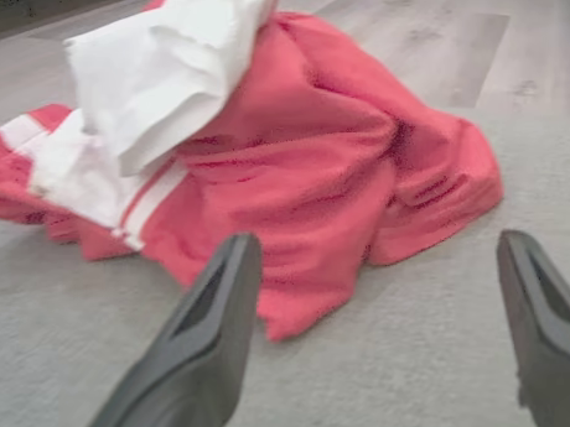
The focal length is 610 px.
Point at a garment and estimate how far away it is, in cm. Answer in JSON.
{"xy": [328, 167], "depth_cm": 24.7}
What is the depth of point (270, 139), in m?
0.255
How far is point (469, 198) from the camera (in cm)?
29.6
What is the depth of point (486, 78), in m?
1.679
